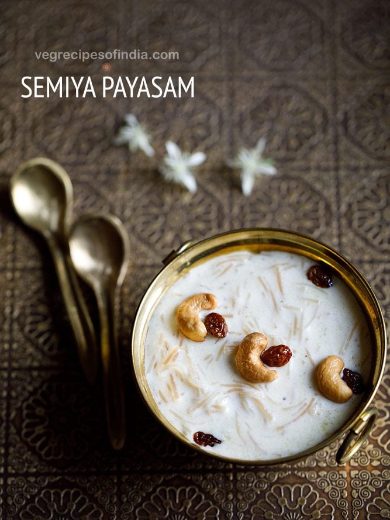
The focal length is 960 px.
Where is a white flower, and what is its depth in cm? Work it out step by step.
Pixel: (252, 165)
Edges: (242, 192), (263, 137)
Apparent size = √((263 - 242)² + (192 - 137)²) = 59 px
True size ≈ 3.4 cm
Depth = focal length · true size / apparent size = 960 · 3.4 / 59 = 55.3 cm
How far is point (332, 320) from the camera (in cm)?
48.5
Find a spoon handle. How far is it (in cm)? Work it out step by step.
Pixel: (111, 368)
Edges: (102, 288), (118, 449)
Apparent size = √((118 - 102)² + (449 - 288)²) = 162 px
True size ≈ 8.7 cm
Depth = focal length · true size / apparent size = 960 · 8.7 / 162 = 51.6 cm
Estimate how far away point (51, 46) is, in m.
0.579
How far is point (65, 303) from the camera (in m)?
0.532
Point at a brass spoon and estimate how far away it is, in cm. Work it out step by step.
Pixel: (106, 281)
Edges: (97, 216), (120, 447)
Apparent size = √((120 - 97)² + (447 - 216)²) = 232 px
True size ≈ 12.9 cm
Depth = focal length · true size / apparent size = 960 · 12.9 / 232 = 53.4 cm
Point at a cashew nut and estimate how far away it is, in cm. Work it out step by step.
Pixel: (254, 359)
Edges: (248, 334), (259, 382)
Apparent size = √((259 - 248)² + (382 - 334)²) = 49 px
True size ≈ 2.4 cm
Depth = focal length · true size / apparent size = 960 · 2.4 / 49 = 47.0 cm
